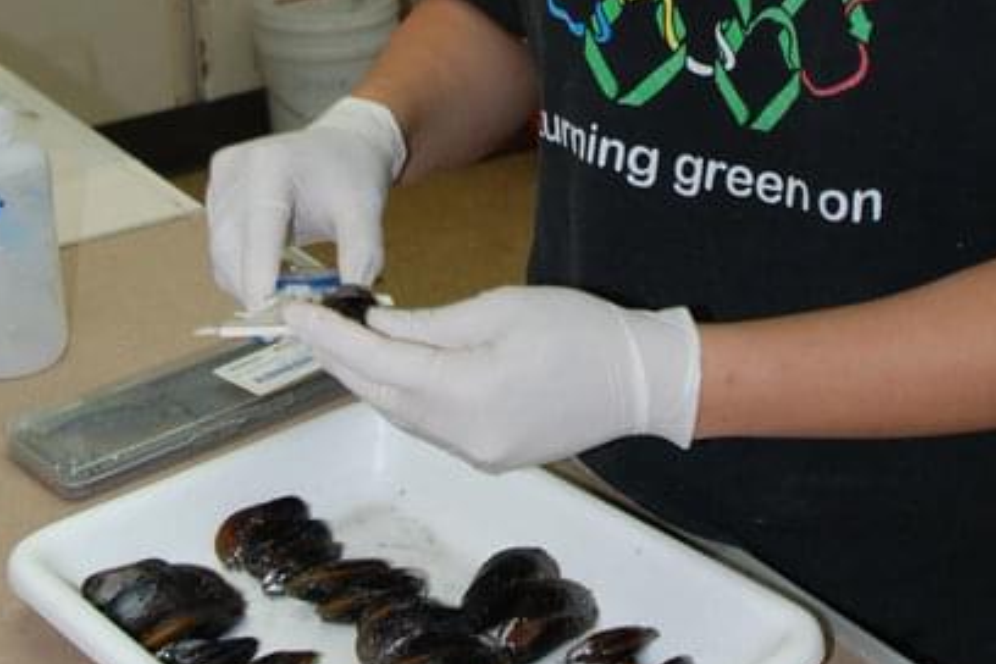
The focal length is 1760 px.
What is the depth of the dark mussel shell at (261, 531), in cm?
108.3
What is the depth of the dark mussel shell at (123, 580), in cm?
101.4
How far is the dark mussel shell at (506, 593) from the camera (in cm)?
102.9
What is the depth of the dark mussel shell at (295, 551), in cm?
106.9
